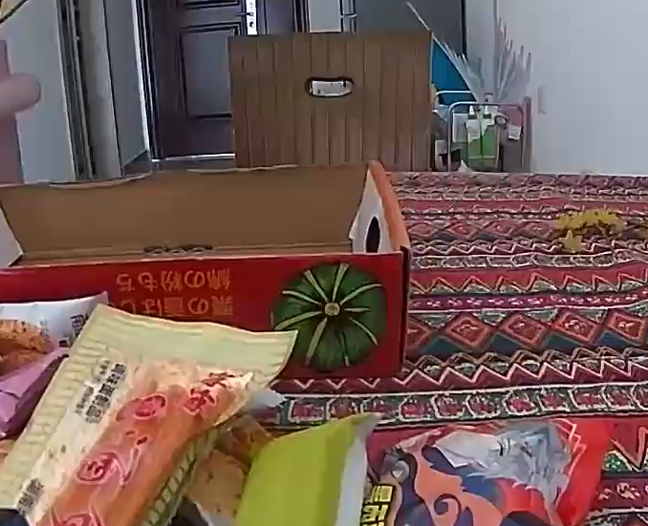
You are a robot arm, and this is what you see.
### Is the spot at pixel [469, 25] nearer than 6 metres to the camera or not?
yep

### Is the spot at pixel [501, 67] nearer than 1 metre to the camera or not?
nope

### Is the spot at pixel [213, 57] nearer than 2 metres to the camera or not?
nope

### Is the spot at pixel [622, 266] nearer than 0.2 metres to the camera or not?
nope

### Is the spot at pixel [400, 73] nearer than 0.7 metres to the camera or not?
nope

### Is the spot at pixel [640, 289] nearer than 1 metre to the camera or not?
yep

